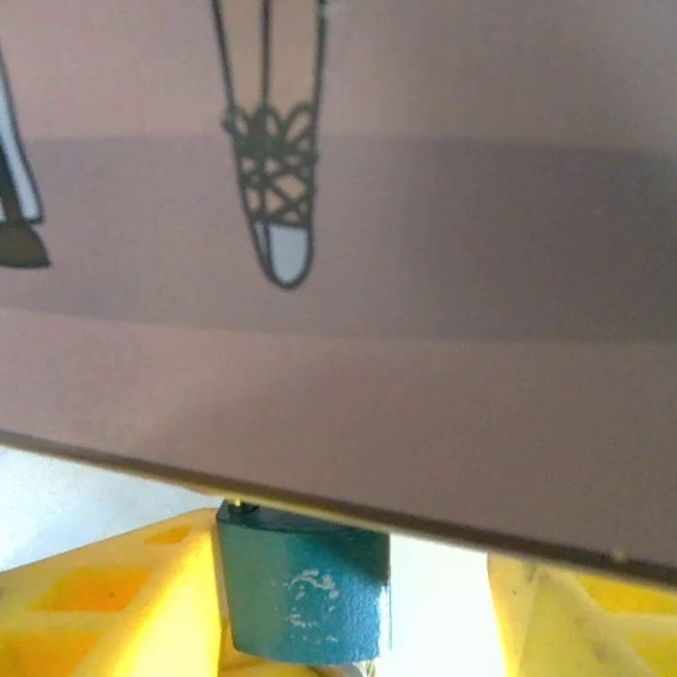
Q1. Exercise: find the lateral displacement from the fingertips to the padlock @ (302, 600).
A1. left: 0.9 centimeters

